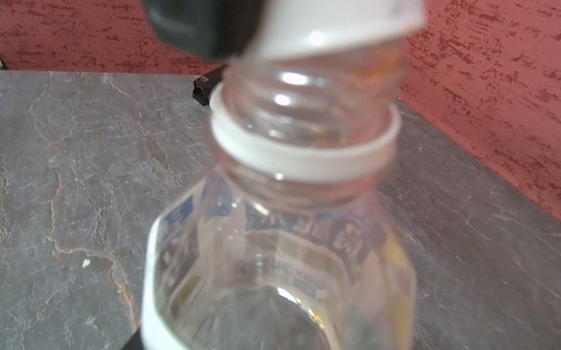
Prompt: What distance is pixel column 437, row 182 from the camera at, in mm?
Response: 418 millimetres, roughly.

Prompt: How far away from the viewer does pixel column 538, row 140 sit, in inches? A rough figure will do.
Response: Its depth is about 18 inches.

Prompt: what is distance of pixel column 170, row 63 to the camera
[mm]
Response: Depth: 527 millimetres.

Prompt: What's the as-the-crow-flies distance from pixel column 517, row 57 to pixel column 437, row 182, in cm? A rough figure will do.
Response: Around 23 centimetres.

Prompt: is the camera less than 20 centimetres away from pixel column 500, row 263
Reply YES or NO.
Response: NO

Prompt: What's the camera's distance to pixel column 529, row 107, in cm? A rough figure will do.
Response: Its depth is about 45 centimetres.

